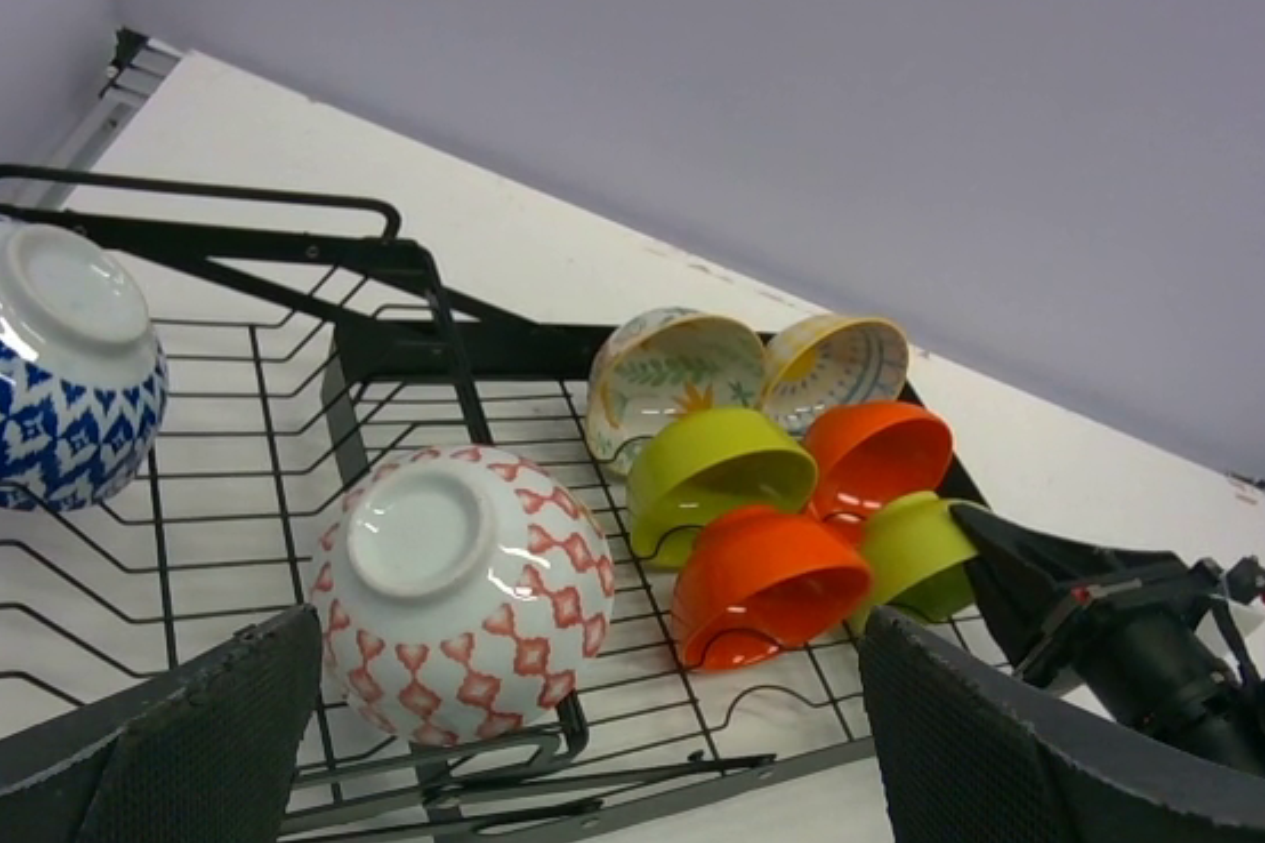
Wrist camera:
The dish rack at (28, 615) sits 0.380 m from the camera.
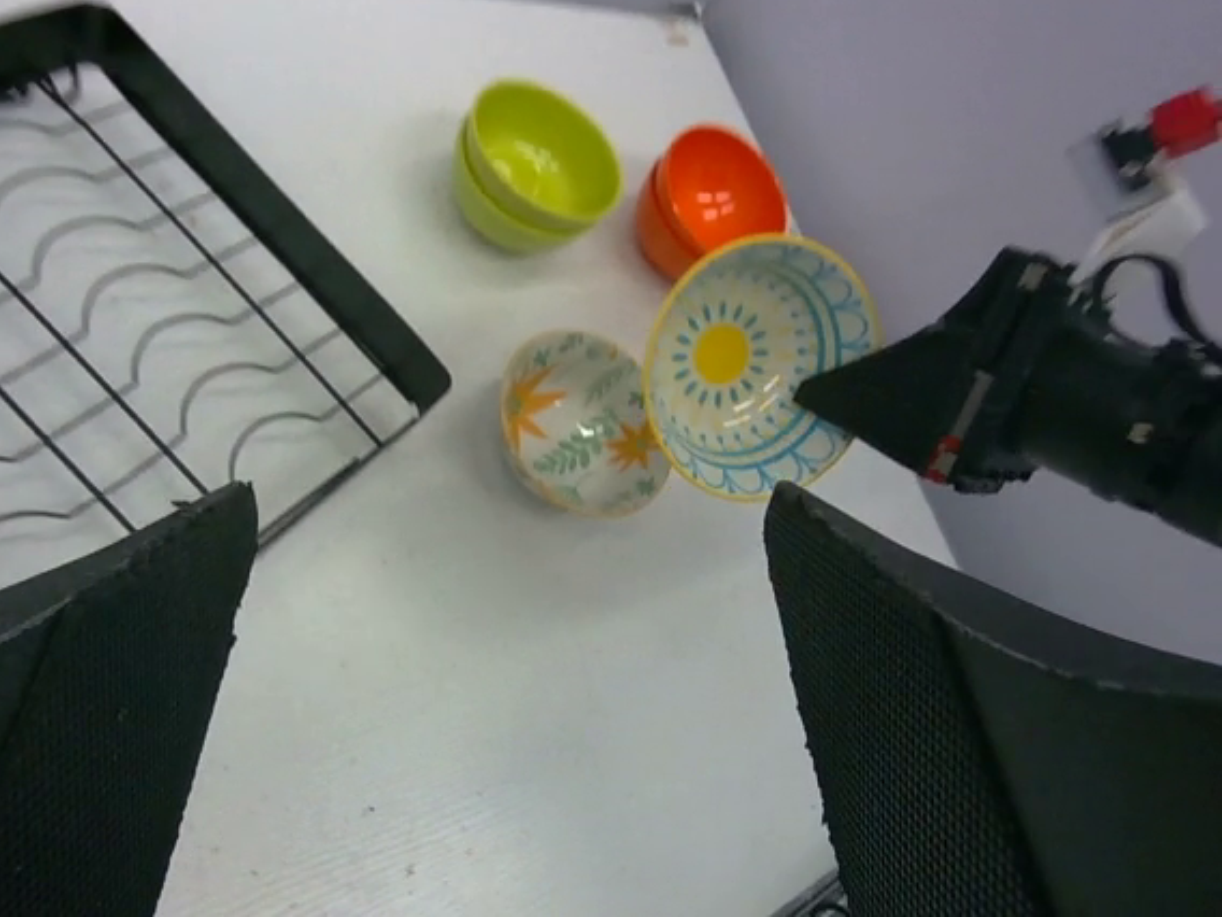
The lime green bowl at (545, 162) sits 0.594 m from the camera.
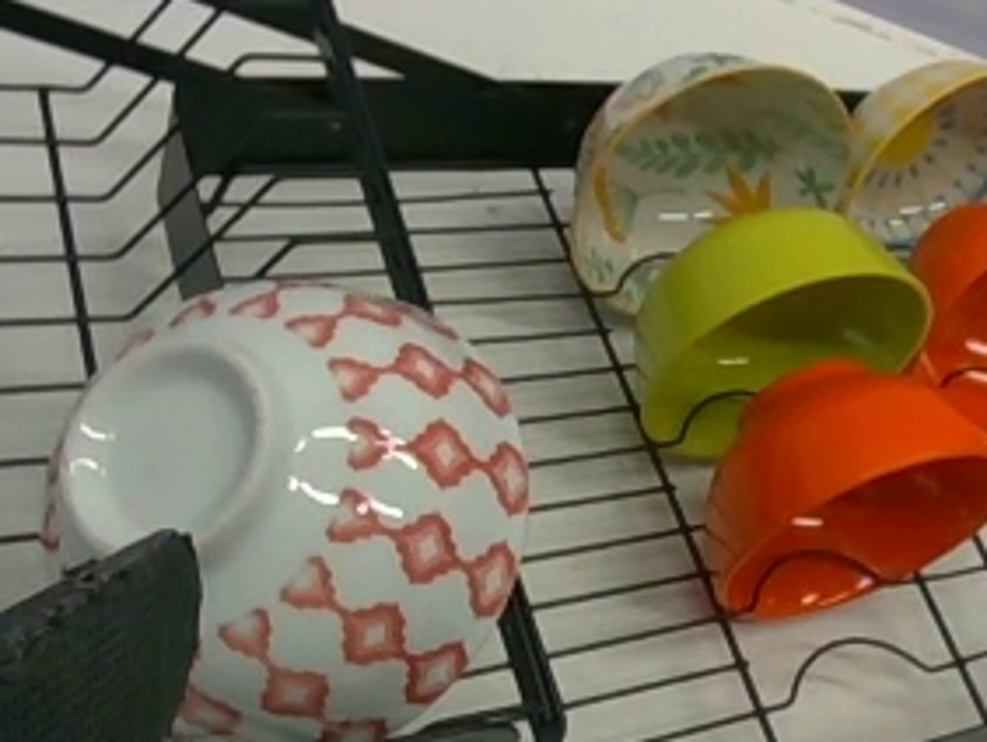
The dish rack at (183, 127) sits 0.442 m from the camera.
